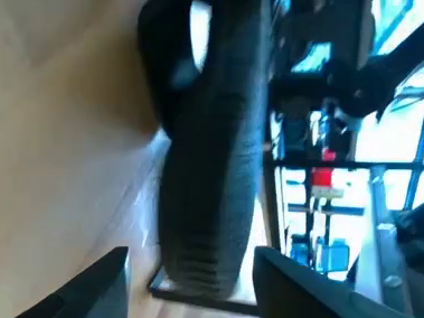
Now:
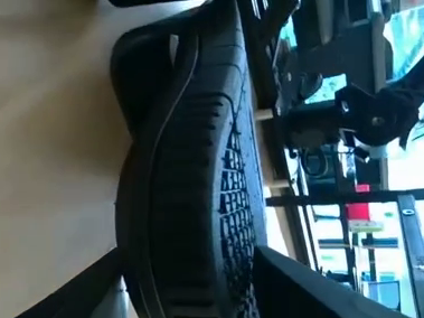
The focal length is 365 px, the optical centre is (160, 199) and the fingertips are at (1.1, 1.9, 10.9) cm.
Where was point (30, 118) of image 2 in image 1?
[72, 70]
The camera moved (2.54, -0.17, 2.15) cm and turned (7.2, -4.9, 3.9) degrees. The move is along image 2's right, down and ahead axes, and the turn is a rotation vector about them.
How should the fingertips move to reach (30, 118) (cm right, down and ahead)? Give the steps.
In image 1: (72, 70)
Lens distortion: small
Corrected for the turn = (72, 70) rotated by (-7.2, 4.9, -3.9) degrees = (100, 126)
Disparity in x = 100 - 30 = 70 px
Pixels from centre = 100 - 160 = -60 px
Depth = (focal length * move right - pixels from centre * move ahead) / disparity = (365 * 2.54 - (-60) * 2.15) / 70 = (927.1 - (-129)) / 70 = 1056.1 / 70 = 15.1 cm
Right of the camera = (x - centre x) * depth / focal length = (30 - 160) * 15.1 / 365 = -5.4 cm
Down from the camera = (y - centre y) * depth / focal length = (118 - 199) * 15.1 / 365 = -3.4 cm
Offset = (right, down, depth) - fingertips = (-5.4, -3.4, 15.1) - (1.1, 1.9, 10.9) = (-6.5, -5.3, 4.2) cm
Between the fingers? no
